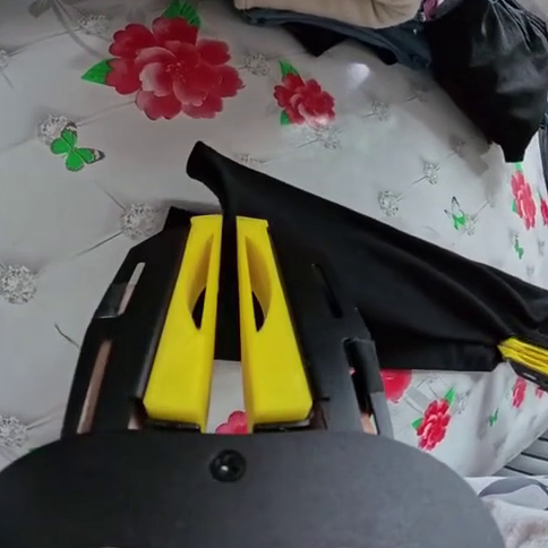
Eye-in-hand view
Query: Can you tell how far the point at (65,138) is from the camera?
Result: It's about 8.6 in away.
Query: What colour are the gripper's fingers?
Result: Bright yellow
Query: Need the farther of the point at (394,20) and the point at (463,74) from the camera.
Result: It would be the point at (463,74).
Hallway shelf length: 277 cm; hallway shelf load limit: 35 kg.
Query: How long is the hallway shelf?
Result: 277 cm
Query: Compare the depth of the spot located at (378,277) and the point at (85,138). Which is farther?
Result: The spot located at (378,277).
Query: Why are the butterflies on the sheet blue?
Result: The butterflies on the sheet are green, not blue.
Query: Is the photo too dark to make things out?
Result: No, the scene is lit well enough to see the objects and the printed pattern clearly.
